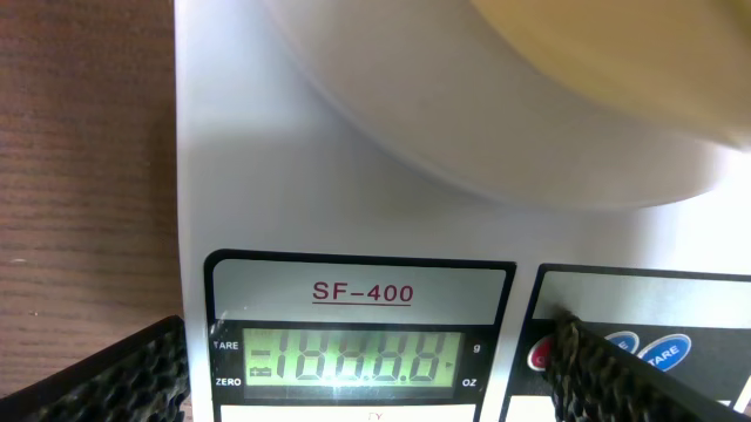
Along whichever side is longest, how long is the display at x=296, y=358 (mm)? 51 millimetres or so.
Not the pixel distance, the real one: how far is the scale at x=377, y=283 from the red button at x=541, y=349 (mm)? I get 47 millimetres.
